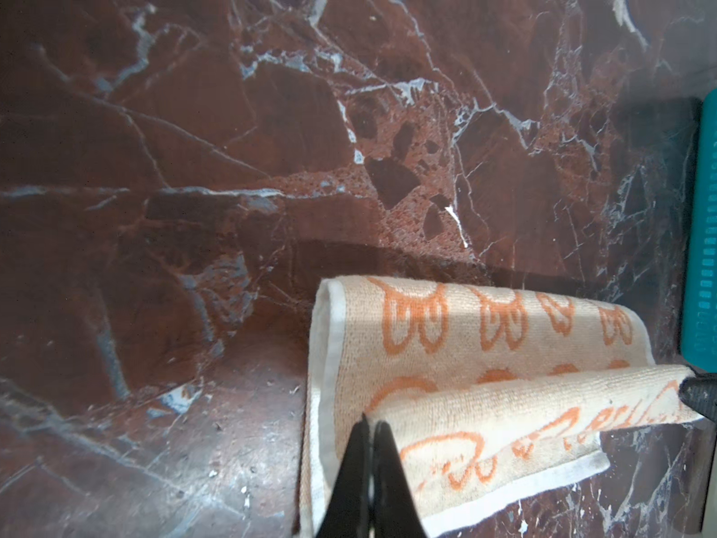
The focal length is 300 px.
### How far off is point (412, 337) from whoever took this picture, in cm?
13.7 cm

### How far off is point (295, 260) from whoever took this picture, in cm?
13.5 cm

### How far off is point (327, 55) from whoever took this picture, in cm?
13.6 cm

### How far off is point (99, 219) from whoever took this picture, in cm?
10.6 cm

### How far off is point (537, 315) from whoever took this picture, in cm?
17.4 cm

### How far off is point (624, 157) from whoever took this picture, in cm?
25.3 cm

